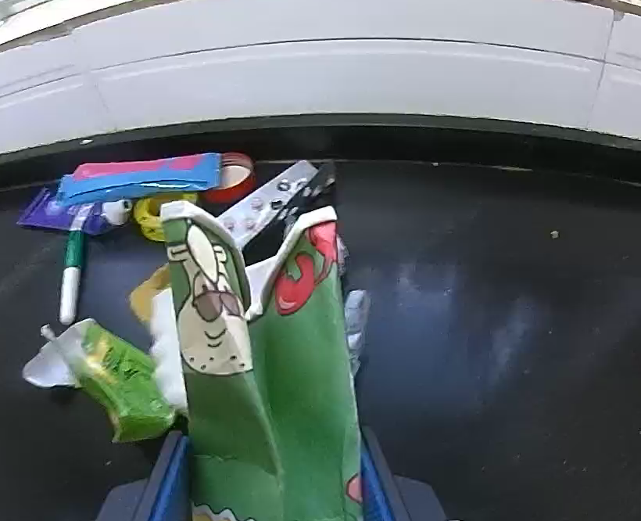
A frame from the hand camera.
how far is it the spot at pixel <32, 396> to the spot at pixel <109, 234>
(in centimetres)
around 16.0 cm
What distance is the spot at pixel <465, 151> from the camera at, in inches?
around 15.9 in
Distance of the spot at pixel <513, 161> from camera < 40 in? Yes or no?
yes
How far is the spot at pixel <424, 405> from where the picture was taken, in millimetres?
around 282 mm
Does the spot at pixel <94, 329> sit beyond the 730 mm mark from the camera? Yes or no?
no
